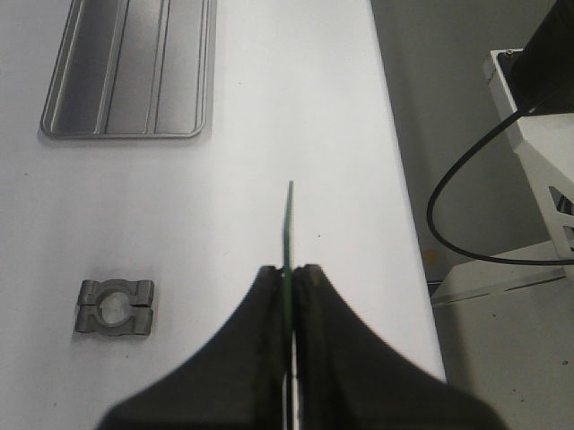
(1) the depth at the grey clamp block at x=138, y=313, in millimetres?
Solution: approx. 319 millimetres
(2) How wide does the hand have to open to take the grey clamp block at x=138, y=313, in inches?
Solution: approx. 2.0 inches
